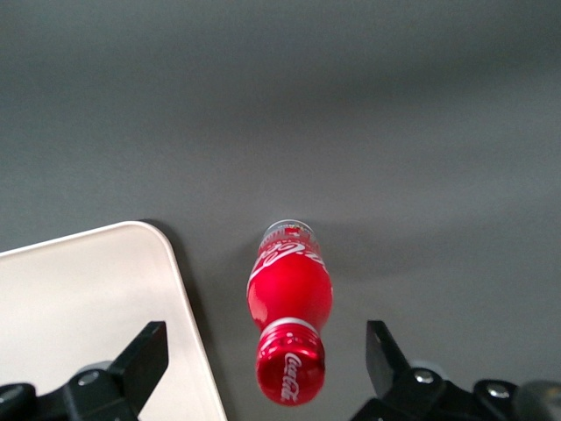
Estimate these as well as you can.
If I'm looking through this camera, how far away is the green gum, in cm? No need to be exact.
Not found
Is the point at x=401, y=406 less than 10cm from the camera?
Yep
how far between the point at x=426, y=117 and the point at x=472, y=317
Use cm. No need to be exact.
Approximately 19cm
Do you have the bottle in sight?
Yep
